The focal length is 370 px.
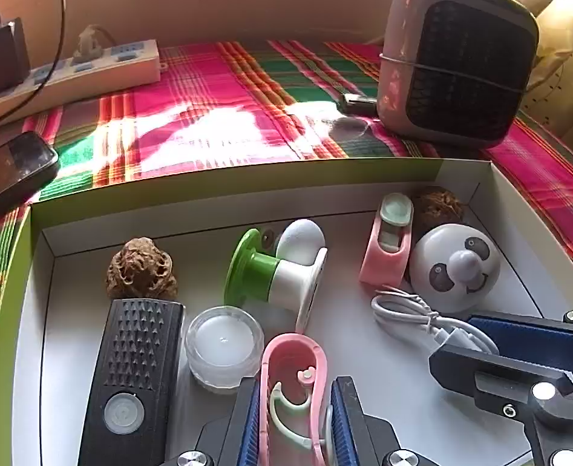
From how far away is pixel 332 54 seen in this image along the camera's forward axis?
41.2 centimetres

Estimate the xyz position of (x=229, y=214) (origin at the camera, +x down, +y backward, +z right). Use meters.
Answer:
(-0.009, -0.171, -0.026)

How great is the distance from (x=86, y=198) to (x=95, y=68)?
212 mm

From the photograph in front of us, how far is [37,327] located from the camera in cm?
12.3

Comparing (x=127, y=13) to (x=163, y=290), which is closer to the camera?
(x=163, y=290)

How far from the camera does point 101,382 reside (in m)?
0.098

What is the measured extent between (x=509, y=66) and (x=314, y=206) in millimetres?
187

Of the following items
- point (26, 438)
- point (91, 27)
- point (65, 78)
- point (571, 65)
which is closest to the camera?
point (26, 438)

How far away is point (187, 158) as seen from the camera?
22.1 cm

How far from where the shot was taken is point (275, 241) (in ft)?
0.569

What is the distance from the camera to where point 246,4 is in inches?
16.46

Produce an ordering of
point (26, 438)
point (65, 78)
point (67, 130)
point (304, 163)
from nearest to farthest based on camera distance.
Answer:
point (26, 438) < point (304, 163) < point (67, 130) < point (65, 78)

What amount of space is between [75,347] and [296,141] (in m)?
0.182

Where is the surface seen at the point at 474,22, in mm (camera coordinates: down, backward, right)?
(-147, -199, 121)

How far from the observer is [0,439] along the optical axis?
73mm

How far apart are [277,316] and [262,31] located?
0.435 meters

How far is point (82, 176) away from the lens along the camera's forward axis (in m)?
0.204

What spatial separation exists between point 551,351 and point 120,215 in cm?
18.6

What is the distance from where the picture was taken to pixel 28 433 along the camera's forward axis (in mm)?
91

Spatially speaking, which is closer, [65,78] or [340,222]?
[340,222]

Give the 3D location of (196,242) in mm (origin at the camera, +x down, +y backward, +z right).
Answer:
(4, -170, -42)

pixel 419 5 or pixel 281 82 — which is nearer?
pixel 419 5

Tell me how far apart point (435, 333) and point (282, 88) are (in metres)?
0.256
